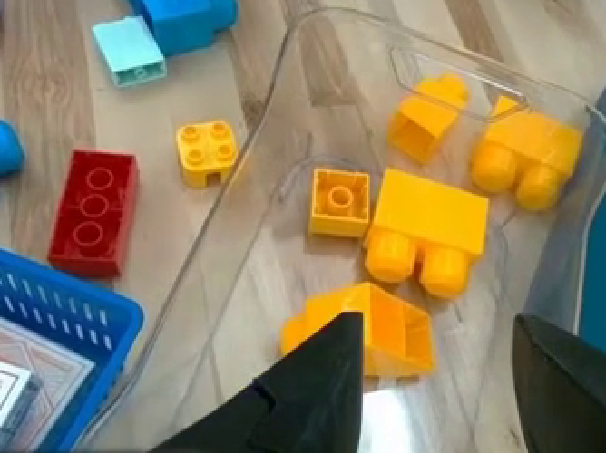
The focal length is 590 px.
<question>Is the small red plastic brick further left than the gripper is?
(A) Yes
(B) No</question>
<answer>A</answer>
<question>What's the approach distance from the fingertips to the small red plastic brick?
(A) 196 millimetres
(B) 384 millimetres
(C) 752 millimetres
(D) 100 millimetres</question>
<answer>A</answer>
